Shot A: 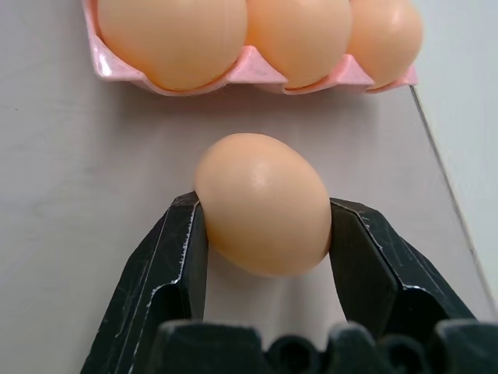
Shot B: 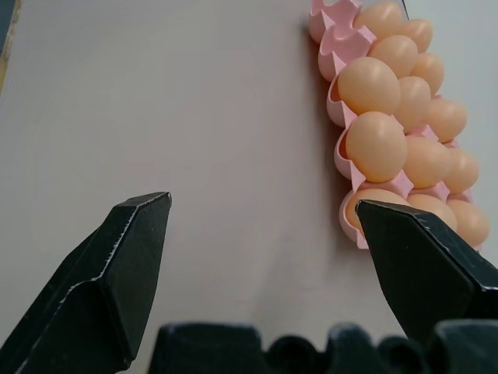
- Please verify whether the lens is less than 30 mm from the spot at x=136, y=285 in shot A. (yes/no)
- no
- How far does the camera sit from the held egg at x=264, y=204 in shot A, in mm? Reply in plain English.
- The distance from the camera to the held egg at x=264, y=204 in shot A is 82 mm.
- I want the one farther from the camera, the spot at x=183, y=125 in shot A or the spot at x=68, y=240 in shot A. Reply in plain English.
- Of the spot at x=183, y=125 in shot A and the spot at x=68, y=240 in shot A, the more distant from the viewpoint is the spot at x=183, y=125 in shot A.
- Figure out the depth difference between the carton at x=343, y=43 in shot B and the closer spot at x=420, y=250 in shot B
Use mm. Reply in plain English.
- From the viewpoint, the carton at x=343, y=43 in shot B is farther than the spot at x=420, y=250 in shot B by approximately 193 mm.
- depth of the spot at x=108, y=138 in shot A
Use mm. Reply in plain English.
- The distance between the lens and the spot at x=108, y=138 in shot A is 99 mm.
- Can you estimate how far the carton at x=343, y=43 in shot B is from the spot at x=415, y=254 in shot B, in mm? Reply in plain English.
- In the real scene, the spot at x=415, y=254 in shot B and the carton at x=343, y=43 in shot B are separated by 240 mm, point to point.
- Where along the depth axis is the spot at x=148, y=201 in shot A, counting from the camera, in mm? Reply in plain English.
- The spot at x=148, y=201 in shot A appears at a camera distance of 97 mm.
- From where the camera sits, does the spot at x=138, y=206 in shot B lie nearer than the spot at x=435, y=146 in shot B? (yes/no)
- yes
